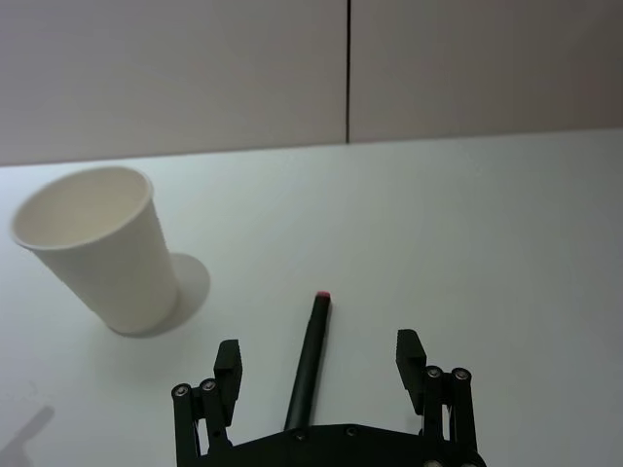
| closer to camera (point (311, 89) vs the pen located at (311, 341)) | The pen located at (311, 341) |
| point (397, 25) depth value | 39.3 cm |
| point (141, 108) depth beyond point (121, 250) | 21.1 cm |
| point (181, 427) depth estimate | 13.3 cm |
